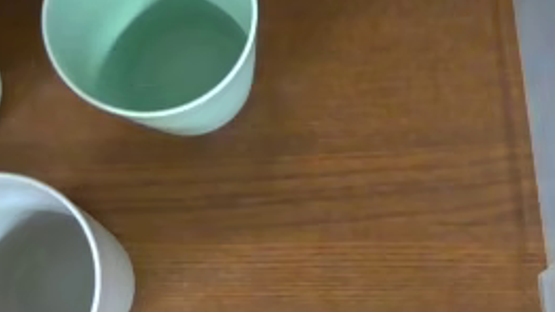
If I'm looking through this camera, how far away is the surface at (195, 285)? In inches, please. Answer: Estimated at 12.3 in.
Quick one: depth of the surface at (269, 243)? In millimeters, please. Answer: Around 312 mm.
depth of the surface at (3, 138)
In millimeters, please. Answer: That's 332 mm.
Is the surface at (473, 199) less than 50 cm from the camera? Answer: Yes
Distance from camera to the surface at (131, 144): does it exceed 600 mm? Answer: No
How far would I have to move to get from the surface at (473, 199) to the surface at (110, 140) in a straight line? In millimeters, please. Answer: It comes to 170 mm.
